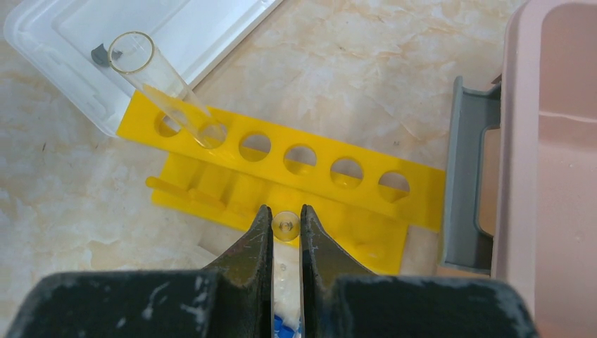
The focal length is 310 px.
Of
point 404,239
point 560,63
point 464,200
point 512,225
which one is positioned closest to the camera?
point 512,225

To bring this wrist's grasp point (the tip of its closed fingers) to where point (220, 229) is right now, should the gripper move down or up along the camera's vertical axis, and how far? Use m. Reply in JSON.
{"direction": "down", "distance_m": 0.034}

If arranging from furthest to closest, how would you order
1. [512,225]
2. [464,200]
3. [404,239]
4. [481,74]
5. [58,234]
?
[481,74]
[58,234]
[404,239]
[464,200]
[512,225]

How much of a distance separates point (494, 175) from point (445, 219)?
0.128 ft

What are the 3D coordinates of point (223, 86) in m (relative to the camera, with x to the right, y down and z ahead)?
(-0.079, -0.089, 0.319)

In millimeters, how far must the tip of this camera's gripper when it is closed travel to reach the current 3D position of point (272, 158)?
62

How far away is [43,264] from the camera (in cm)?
28.1

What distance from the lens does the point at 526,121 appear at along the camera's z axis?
0.474 ft

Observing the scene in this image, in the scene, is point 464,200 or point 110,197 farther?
point 110,197

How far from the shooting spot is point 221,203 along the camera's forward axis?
0.268 metres

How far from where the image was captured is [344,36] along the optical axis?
1.075 feet

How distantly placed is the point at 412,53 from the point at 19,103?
1.389ft

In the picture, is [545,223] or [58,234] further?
[58,234]

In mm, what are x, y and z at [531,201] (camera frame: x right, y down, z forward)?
(104, 14, 135)

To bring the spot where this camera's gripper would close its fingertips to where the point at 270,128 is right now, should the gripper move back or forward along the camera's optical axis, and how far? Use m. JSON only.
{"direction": "forward", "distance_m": 0.058}

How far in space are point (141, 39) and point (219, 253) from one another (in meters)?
0.206

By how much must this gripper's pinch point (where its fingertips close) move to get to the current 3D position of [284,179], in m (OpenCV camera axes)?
(-0.005, -0.015, 0.049)

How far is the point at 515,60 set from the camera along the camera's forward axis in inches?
6.09

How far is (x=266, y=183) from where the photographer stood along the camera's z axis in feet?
0.907

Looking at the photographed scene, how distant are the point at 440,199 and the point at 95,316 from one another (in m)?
0.193

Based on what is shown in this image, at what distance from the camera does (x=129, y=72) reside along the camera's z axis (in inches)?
4.32

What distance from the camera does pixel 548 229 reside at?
266 millimetres

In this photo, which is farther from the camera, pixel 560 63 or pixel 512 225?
pixel 560 63

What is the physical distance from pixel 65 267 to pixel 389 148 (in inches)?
12.80

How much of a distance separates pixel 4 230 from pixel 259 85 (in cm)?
28.5

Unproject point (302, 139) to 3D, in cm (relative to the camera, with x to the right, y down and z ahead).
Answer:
(0.2, -2.1, 20.4)

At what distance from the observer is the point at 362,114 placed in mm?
305
